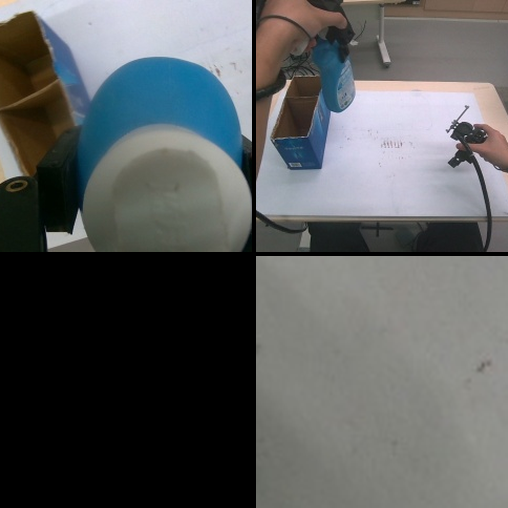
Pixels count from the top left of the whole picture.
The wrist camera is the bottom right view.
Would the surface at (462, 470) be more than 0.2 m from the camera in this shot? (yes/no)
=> no
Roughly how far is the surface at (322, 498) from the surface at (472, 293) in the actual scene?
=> Roughly 0.064 m.
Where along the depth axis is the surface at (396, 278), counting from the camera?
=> The depth is 0.145 m.
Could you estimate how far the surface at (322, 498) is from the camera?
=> Depth: 0.150 m.
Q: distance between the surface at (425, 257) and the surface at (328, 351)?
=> Around 0.033 m.
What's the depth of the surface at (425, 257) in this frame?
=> I'd say 0.146 m.
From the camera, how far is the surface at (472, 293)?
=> About 0.150 m.
